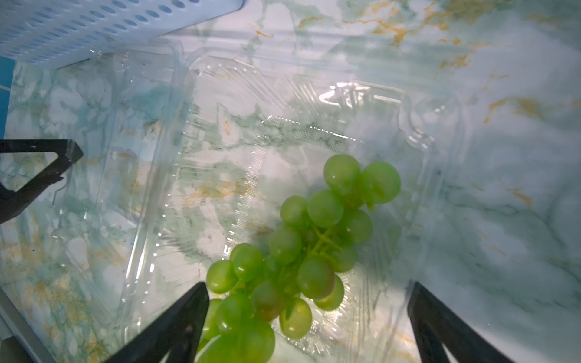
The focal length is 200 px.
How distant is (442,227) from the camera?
112mm

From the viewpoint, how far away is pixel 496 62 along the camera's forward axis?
0.107 m

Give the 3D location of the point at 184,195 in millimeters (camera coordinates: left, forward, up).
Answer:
(103, 178, -14)

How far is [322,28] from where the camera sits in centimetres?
14.0

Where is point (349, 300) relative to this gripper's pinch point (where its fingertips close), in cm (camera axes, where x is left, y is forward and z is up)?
(-2.9, 3.2, -2.1)

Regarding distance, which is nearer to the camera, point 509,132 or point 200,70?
point 509,132

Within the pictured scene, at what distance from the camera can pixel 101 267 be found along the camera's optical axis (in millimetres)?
216

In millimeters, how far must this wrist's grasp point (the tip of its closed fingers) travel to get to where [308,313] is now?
22

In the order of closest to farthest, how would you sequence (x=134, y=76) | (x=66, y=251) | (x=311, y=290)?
(x=311, y=290) < (x=134, y=76) < (x=66, y=251)

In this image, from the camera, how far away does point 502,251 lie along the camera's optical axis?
103 mm

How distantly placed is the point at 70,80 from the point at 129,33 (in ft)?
0.430

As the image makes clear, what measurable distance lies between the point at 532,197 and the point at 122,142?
325mm

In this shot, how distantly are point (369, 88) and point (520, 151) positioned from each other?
0.083m

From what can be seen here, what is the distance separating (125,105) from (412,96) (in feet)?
0.877

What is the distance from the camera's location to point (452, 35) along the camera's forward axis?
114 millimetres

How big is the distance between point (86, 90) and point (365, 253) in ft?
1.127

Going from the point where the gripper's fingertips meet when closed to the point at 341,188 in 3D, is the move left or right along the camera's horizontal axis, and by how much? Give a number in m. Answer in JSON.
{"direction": "right", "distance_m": 0.020}

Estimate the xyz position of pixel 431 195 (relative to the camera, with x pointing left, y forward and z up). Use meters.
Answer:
(-0.073, 0.115, -0.009)

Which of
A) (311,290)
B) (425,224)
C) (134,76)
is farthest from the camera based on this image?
(134,76)

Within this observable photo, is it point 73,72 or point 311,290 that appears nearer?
point 311,290

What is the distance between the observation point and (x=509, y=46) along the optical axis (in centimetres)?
10.5

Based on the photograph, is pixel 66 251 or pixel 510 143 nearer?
pixel 510 143

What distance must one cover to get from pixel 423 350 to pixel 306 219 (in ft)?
0.222

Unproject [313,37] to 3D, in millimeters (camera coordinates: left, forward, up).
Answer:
(-8, 142, 92)

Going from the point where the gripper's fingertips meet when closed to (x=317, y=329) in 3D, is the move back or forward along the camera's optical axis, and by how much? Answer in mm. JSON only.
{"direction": "forward", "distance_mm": 38}

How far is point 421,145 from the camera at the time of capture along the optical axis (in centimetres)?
11.7

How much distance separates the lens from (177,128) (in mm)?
184
